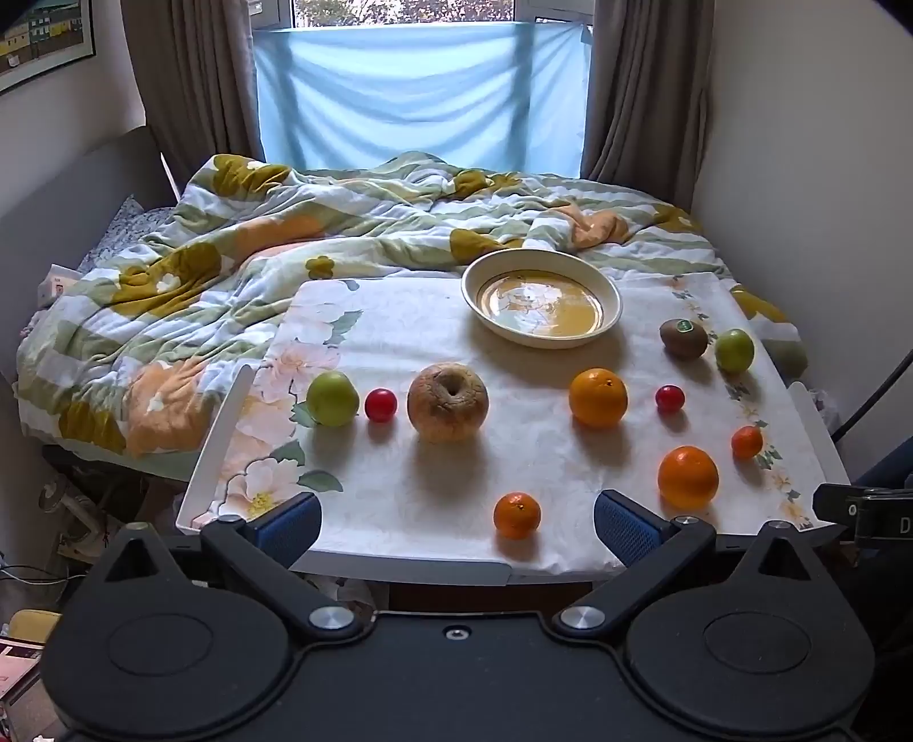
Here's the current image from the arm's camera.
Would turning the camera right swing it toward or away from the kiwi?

toward

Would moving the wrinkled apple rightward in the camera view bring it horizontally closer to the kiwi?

yes

